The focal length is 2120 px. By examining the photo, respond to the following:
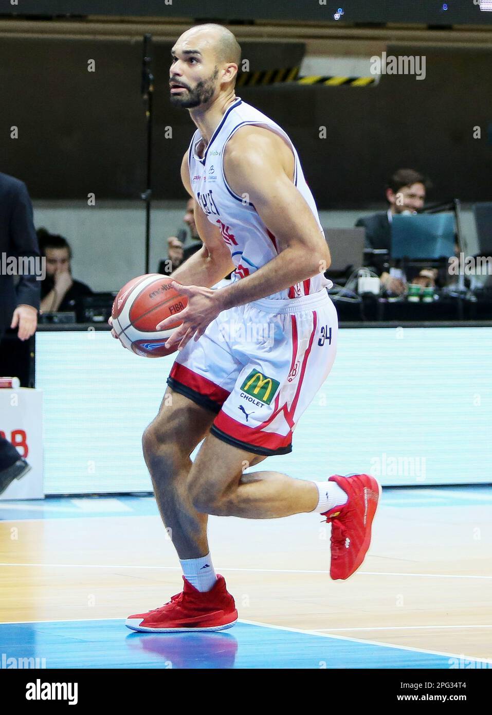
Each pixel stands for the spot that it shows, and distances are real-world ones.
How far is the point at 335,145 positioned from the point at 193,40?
58.0 feet

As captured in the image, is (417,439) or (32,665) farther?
(417,439)

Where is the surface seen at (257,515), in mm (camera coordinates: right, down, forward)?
(36, 498, 6705)

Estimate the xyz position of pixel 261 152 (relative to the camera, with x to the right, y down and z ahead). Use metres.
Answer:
(0.05, -0.62, 6.40)

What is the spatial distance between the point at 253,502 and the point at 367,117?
1796 centimetres

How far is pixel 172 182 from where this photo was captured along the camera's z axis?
23.6m

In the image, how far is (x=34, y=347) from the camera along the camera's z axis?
1319 cm

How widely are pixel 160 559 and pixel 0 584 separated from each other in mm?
1394

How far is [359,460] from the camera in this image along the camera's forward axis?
539 inches

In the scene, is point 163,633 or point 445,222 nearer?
point 163,633

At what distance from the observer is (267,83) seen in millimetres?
23755

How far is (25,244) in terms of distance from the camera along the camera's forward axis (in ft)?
37.8

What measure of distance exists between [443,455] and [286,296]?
7373mm

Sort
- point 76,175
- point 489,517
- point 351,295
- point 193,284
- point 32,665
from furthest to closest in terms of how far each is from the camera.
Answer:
point 76,175 > point 351,295 > point 489,517 > point 193,284 > point 32,665

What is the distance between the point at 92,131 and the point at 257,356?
16717 mm

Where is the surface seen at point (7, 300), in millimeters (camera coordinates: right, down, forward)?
(-1311, -316, 11682)

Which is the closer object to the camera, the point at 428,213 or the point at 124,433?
the point at 124,433

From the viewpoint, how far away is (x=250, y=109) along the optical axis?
6768 millimetres

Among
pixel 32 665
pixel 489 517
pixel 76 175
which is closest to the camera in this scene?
pixel 32 665

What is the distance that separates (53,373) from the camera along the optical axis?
1320 cm

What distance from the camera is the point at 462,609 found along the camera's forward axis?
7.64m

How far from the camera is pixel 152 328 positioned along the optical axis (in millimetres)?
6922

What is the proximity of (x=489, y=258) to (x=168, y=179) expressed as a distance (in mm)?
8974
